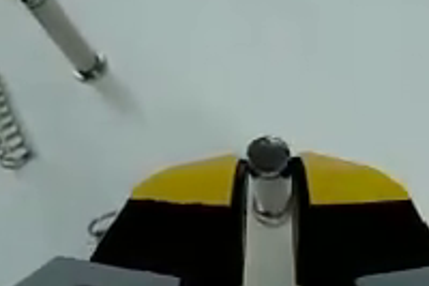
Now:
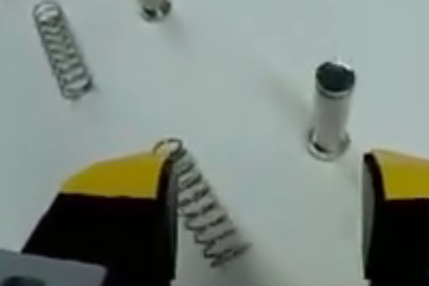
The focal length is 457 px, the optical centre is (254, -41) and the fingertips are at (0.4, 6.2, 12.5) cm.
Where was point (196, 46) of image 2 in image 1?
[134, 105]
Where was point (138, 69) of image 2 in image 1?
[75, 135]
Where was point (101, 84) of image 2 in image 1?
[41, 152]
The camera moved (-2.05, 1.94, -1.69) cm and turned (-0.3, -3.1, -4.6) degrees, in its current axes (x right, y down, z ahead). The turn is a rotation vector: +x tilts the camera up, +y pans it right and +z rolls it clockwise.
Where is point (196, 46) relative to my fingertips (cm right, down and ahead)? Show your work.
Same point in image 1: (134, 105)
Lens distortion: too large to triangulate
Depth ≈ 20.3 cm
Right of the camera = (x − centre x) × depth ÷ focal length = (196 − 254) × 20.3 ÷ 457 = -2.6 cm
Down from the camera = (y − centre y) × depth ÷ focal length = (46 − (-41)) × 20.3 ÷ 457 = 3.9 cm
Offset = (right, down, depth) − fingertips = (-2.6, 3.9, 20.3) − (0.4, 6.2, 12.5) = (-3.0, -2.3, 7.8) cm
Is that point where the fingertips would close? no
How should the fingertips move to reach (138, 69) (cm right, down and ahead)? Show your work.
Same point in image 1: (75, 135)
Lens distortion: too large to triangulate
Depth ≈ 19.7 cm
Right of the camera ≈ -5.2 cm
Down from the camera ≈ 5.0 cm
Offset = (right, down, depth) − fingertips = (-5.2, 5.0, 19.7) − (0.4, 6.2, 12.5) = (-5.6, -1.2, 7.2) cm
Is that point where the fingertips would close? no
